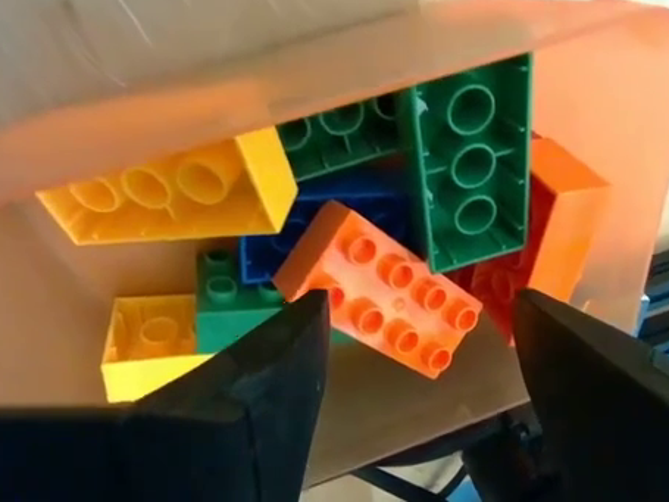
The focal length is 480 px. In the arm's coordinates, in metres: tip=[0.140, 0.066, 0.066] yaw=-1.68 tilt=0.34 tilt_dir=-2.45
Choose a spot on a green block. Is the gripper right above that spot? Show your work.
Green block: pixel (465, 112)
Spot straight below the gripper: (384, 232)
Gap right in the image ≈ 0.022 m
Gap up in the image ≈ 0.034 m
Image right, in the arm's axes = (cos(yaw), sin(yaw)) = (cos(-1.68), sin(-1.68)) = (-0.109, -0.994)
Image up, in the arm's axes = (-sin(yaw), cos(yaw)) = (0.994, -0.109)
Move = gap right × image right + gap up × image up = 0.022 × (-0.109, -0.994) + 0.034 × (0.994, -0.109) = (0.031, -0.026) m
Target = tip + move = (0.140, 0.066) + (0.031, -0.026) = (0.171, 0.040) m
Length of the move = √(0.031² + (-0.026)²) = 0.040 m
Lined up (within 0.02 m)? 0.040 ≥ 0.02, so no
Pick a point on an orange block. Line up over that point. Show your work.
Orange block: pixel (400, 308)
Spot straight below the gripper: (384, 232)
Gap right in the image ≈ 0.005 m
Gap up in the image ≈ -0.025 m
Image right, in the arm's axes = (cos(yaw), sin(yaw)) = (cos(-1.68), sin(-1.68)) = (-0.109, -0.994)
Image up, in the arm's axes = (-sin(yaw), cos(yaw)) = (0.994, -0.109)
Move = gap right × image right + gap up × image up = 0.005 × (-0.109, -0.994) + (-0.025) × (0.994, -0.109) = (-0.025, -0.002) m
Target = tip + move = (0.140, 0.066) + (-0.025, -0.002) = (0.115, 0.064) m
Length of the move = √((-0.025)² + (-0.002)²) = 0.025 m
Lined up before the move (within 0.02 m)? 0.025 ≥ 0.02, so no
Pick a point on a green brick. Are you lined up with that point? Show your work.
Green brick: pixel (237, 305)
Spot straight below the gripper: (384, 232)
Gap right in the image ≈ -0.044 m
Gap up in the image ≈ -0.026 m
Image right, in the arm's axes = (cos(yaw), sin(yaw)) = (cos(-1.68), sin(-1.68)) = (-0.109, -0.994)
Image up, in the arm's axes = (-sin(yaw), cos(yaw)) = (0.994, -0.109)
Move = gap right × image right + gap up × image up = -0.044 × (-0.109, -0.994) + (-0.026) × (0.994, -0.109) = (-0.021, 0.047) m
Target = tip + move = (0.140, 0.066) + (-0.021, 0.047) = (0.119, 0.113) m
Length of the move = √((-0.021)² + 0.047²) = 0.051 m
Lined up (within 0.02 m)? 0.051 ≥ 0.02, so no
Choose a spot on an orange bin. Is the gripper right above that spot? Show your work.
Orange bin: pixel (15, 290)
Spot straight below the gripper: (384, 232)
Gap right in the image ≈ -0.118 m
Gap up in the image ≈ -0.028 m
Image right, in the arm's axes = (cos(yaw), sin(yaw)) = (cos(-1.68), sin(-1.68)) = (-0.109, -0.994)
Image up, in the arm's axes = (-sin(yaw), cos(yaw)) = (0.994, -0.109)
Move = gap right × image right + gap up × image up = -0.118 × (-0.109, -0.994) + (-0.028) × (0.994, -0.109) = (-0.015, 0.120) m
Target = tip + move = (0.140, 0.066) + (-0.015, 0.120) = (0.125, 0.186) m
Length of the move = √((-0.015)² + 0.120²) = 0.121 m
Lined up (within 0.02 m)? 0.121 ≥ 0.02, so no
